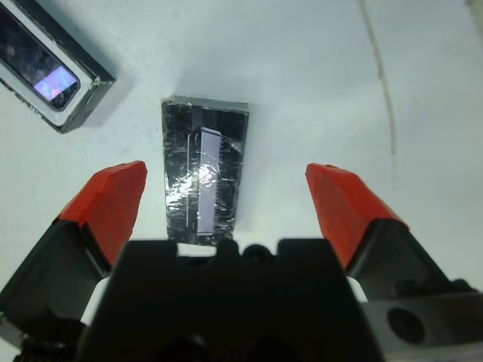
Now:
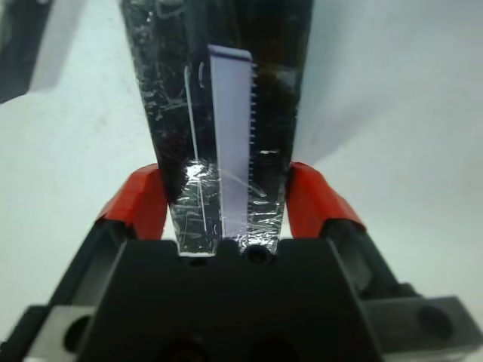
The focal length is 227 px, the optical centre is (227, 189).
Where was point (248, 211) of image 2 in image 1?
[215, 214]
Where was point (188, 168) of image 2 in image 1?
[182, 184]
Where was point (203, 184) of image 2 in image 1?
[189, 195]
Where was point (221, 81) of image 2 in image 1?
[203, 143]
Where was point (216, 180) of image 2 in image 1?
[198, 193]
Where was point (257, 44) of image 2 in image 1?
[221, 130]
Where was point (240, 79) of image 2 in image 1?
[212, 143]
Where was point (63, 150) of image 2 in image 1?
[93, 164]
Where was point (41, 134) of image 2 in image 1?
[79, 152]
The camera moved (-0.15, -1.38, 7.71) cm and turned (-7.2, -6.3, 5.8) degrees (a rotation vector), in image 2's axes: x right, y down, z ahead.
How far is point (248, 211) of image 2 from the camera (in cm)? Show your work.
Match in image 1: (215, 214)
Lens distortion: small
Without the rotation = (215, 214) rotated by (7.2, 6.3, -5.8) degrees = (241, 185)
Disparity in y = 185 - 211 = -26 px
Pixels from centre = 185 - 189 = -4 px
Depth = (focal length × move down - pixels from centre × move ahead) / disparity = (227 × (-1.38) - (-4) × 7.71) / (-26) = (-313.26 - (-30.84)) / (-26) = -282.42 / (-26) = 10.9 cm
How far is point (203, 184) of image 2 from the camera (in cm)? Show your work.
Match in image 1: (189, 195)
Lens distortion: small
Without the rotation = (189, 195) rotated by (7.2, 6.3, -5.8) degrees = (214, 169)
Disparity in y = 169 - 184 = -15 px
Pixels from centre = 169 - 189 = -20 px
Depth = (focal length × move down - pixels from centre × move ahead) / disparity = (227 × (-1.38) - (-20) × 7.71) / (-15) = (-313.26 - (-154.2)) / (-15) = -159.06 / (-15) = 10.6 cm
